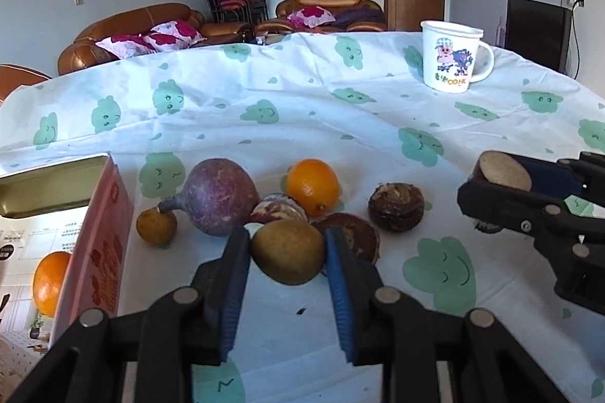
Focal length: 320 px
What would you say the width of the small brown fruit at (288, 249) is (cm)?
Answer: roughly 2.6 centimeters
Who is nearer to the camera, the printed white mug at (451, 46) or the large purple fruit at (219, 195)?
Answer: It looks like the large purple fruit is nearer.
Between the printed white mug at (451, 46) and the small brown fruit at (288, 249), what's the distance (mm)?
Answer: Close to 403 millimeters.
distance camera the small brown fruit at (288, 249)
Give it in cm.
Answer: About 10.8 centimeters.
